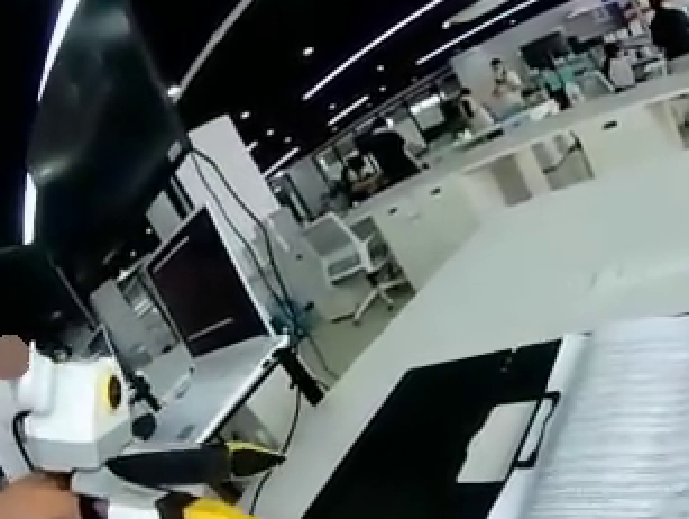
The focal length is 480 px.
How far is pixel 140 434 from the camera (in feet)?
2.588

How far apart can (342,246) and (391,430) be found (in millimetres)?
3013

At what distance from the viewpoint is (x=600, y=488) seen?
27.1 centimetres

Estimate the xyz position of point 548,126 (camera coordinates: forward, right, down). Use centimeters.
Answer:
(271.3, 122.1, -87.7)

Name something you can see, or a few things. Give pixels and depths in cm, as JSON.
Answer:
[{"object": "pages", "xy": [638, 434], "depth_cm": 29.1}]

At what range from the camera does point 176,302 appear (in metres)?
0.896

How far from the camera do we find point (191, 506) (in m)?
0.225

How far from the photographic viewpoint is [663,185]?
76.6 centimetres

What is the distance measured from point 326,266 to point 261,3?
2.275 m

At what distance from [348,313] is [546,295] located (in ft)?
10.505

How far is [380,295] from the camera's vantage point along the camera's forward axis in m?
3.722

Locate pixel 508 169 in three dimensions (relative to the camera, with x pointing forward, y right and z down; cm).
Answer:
(324.3, 114.3, -67.5)

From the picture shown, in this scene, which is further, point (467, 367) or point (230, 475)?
point (467, 367)

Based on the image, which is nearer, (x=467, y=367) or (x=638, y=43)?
(x=467, y=367)

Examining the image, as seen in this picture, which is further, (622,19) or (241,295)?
(622,19)

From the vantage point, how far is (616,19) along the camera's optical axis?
3993 millimetres

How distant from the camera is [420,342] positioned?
0.754 metres

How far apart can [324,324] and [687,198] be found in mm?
3522
